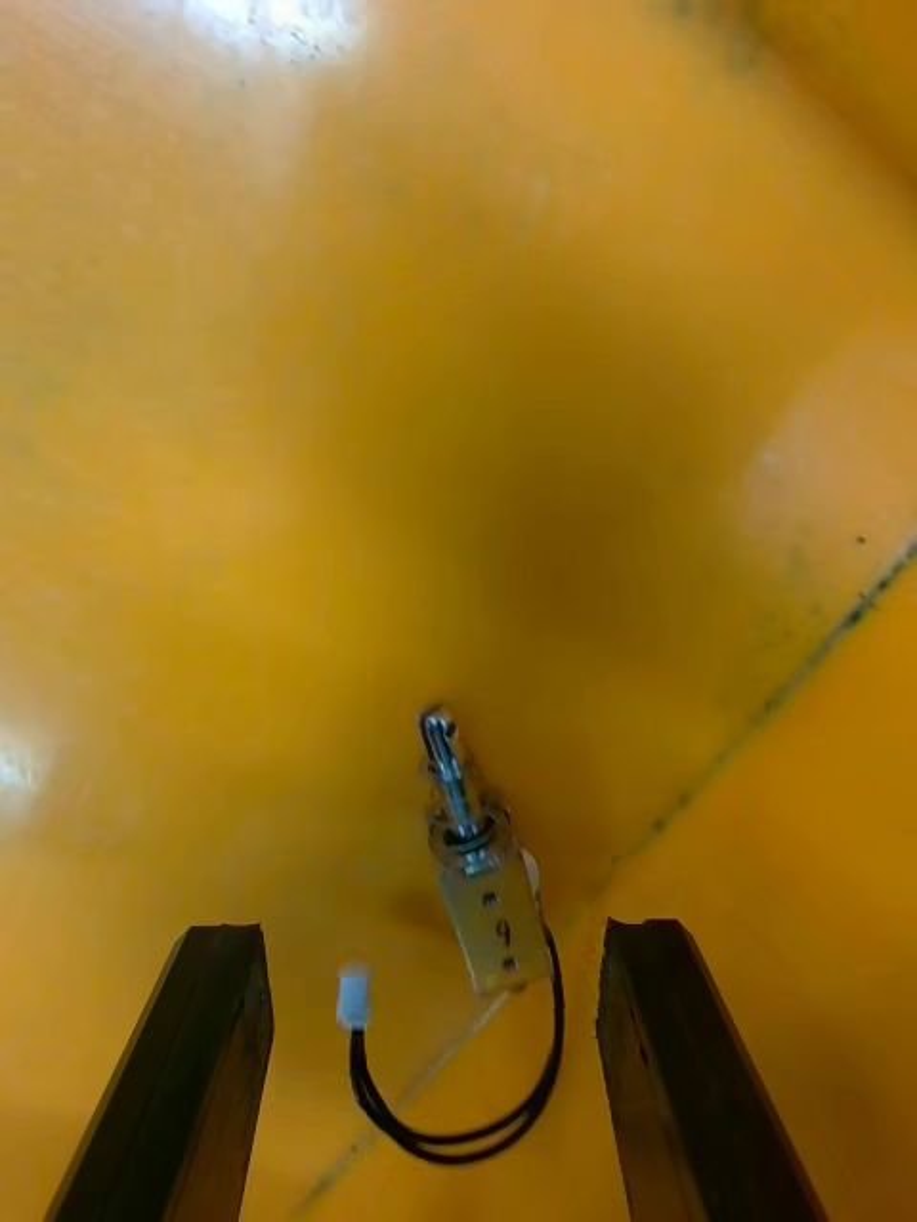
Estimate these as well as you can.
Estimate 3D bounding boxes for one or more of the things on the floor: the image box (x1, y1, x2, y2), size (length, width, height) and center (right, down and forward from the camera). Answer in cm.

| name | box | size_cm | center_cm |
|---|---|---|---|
| metal component with wire | [338, 706, 565, 1167] | [9.0, 3.6, 2.3] | [-0.2, 5.7, 12.5] |

